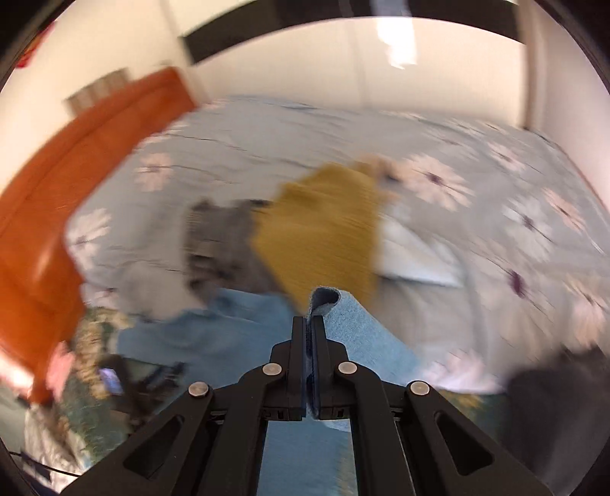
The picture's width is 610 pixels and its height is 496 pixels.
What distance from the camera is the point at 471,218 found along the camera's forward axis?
416 mm

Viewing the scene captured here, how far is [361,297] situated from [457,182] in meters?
0.465

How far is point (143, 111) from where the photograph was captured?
29.53 inches

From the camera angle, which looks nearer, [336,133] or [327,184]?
[327,184]

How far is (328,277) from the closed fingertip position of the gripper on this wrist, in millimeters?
194

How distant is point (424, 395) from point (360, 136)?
86.3cm

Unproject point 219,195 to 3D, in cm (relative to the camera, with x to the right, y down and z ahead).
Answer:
(-28.4, -22.0, 71.4)

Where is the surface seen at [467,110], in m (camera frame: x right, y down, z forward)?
(0.913, -0.851, 0.864)

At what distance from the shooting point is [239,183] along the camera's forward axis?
72.8cm

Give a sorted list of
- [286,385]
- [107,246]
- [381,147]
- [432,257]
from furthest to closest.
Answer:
[381,147], [107,246], [432,257], [286,385]

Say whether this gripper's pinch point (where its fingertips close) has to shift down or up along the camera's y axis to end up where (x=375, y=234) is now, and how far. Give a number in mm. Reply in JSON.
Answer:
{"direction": "up", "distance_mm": 76}

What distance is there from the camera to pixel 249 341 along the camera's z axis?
0.370 m

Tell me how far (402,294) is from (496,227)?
298mm

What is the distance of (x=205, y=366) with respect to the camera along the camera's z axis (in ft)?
1.197

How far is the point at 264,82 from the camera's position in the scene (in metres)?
1.043

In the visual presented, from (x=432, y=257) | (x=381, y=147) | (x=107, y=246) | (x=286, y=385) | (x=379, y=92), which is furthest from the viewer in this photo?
(x=379, y=92)

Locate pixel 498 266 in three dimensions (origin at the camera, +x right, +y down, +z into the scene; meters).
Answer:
(0.346, 0.008, 0.314)

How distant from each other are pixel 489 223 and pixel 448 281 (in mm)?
221

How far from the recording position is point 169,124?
0.895 metres

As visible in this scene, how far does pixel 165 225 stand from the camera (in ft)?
2.059

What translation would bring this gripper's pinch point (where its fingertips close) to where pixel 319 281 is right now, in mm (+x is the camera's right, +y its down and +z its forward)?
(19, -11, 194)

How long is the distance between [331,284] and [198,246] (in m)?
0.277

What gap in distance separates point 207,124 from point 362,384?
41.70 inches

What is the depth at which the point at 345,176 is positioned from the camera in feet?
1.642

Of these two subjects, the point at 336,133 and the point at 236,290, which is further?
the point at 336,133

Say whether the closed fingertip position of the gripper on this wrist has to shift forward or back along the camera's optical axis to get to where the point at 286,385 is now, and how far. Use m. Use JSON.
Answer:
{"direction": "back", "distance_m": 0.053}

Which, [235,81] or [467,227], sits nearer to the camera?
[467,227]
